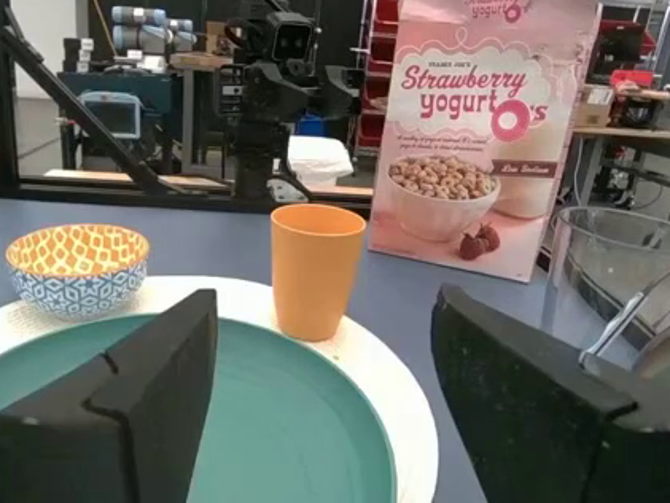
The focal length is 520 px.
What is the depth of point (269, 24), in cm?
59.6
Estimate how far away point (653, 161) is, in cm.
354.5
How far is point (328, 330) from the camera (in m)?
0.418
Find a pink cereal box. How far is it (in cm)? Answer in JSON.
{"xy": [494, 38], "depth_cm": 54.6}
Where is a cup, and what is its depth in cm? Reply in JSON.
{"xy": [330, 274], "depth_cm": 39.1}
